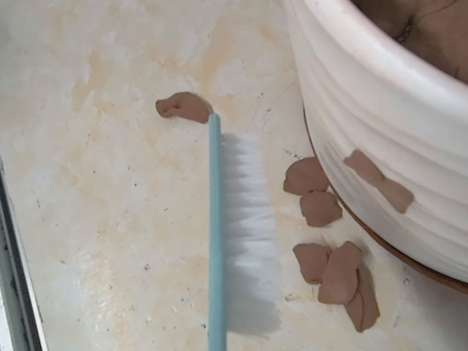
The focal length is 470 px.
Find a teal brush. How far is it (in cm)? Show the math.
Location: (244, 257)
Opposite edges: (209, 296), (278, 297)
Size in pixels = sqrt((278 - 209)^2 + (297 - 296)^2) = 69 px
Actual size ≈ 1.6 cm
Depth = focal length * actual size / size in pixels = 470 * 1.6 / 69 = 10.9 cm
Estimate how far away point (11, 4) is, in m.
0.405
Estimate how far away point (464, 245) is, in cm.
13.7
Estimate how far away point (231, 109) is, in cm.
30.7
